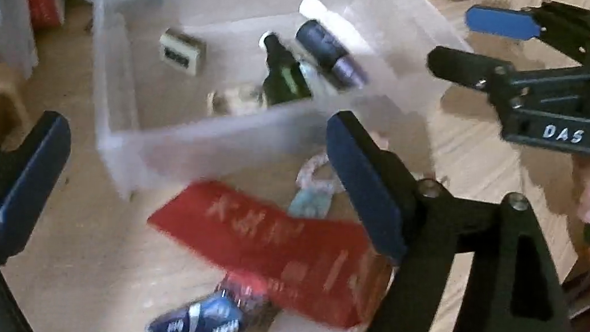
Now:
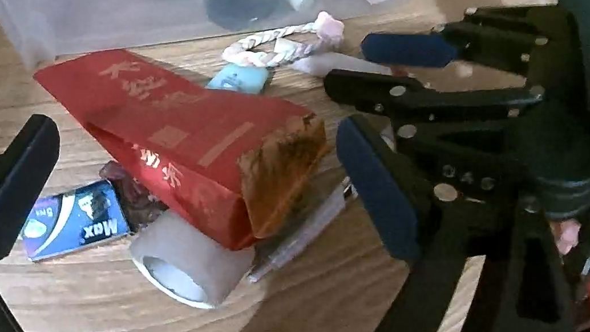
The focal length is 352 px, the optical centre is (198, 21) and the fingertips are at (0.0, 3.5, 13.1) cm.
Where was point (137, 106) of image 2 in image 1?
[252, 245]
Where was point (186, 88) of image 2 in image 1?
[282, 220]
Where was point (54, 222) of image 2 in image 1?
[186, 330]
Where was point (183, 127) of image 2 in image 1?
[300, 262]
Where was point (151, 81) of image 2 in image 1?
[253, 216]
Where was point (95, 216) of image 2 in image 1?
[219, 322]
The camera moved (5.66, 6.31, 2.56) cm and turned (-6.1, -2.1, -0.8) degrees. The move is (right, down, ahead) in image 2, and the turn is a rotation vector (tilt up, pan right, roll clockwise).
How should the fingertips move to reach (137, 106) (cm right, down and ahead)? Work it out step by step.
Match in image 1: (252, 245)
Lens distortion: too large to triangulate
Depth ≈ 13.7 cm
Right of the camera ≈ -2.5 cm
Down from the camera ≈ 3.4 cm
From the fingertips = (right, down, depth) − fingertips = (-2.5, 3.4, 13.7) − (0.0, 3.5, 13.1) = (-2.5, -0.1, 0.6) cm
If I closed now, would that point be between the fingertips? maybe
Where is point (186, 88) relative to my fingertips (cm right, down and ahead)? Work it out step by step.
Match in image 1: (282, 220)
Lens distortion: too large to triangulate
Depth ≈ 15.3 cm
Right of the camera = (x − centre x) × depth / focal length = (186 − 198) × 15.3 / 352 = -0.5 cm
Down from the camera = (y − centre y) × depth / focal length = (88 − 21) × 15.3 / 352 = 2.9 cm
From the fingertips = (right, down, depth) − fingertips = (-0.5, 2.9, 15.3) − (0.0, 3.5, 13.1) = (-0.5, -0.6, 2.2) cm
If I closed now, would that point be between the fingertips? no
